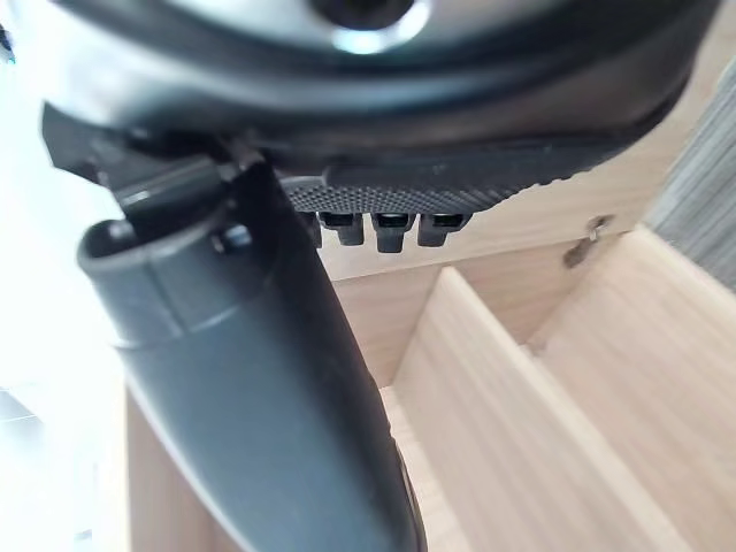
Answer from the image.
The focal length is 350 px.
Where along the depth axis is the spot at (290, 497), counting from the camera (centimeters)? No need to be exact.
7 cm.

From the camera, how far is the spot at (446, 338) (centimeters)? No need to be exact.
49 cm.

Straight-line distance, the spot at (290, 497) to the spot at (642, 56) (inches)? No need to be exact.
4 in.

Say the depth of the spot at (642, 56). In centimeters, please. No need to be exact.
6 cm.

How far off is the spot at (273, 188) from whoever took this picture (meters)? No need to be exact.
0.06 m.

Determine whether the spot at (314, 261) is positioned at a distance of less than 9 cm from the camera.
Yes.

